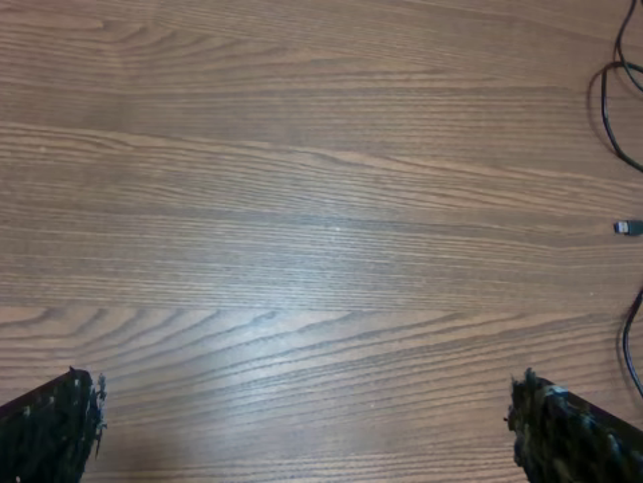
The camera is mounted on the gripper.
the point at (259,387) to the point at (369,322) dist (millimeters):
113
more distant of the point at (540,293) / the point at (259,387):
point at (540,293)
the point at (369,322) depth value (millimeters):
401
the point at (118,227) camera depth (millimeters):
370
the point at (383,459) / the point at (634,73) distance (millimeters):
595
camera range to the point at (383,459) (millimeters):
370
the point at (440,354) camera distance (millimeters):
409
